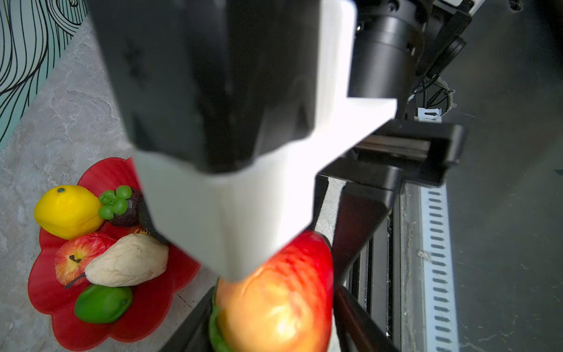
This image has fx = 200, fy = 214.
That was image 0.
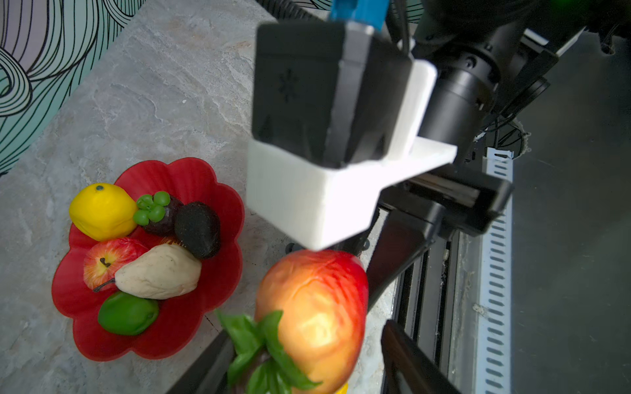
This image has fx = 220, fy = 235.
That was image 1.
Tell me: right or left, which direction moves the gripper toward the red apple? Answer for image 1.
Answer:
Left
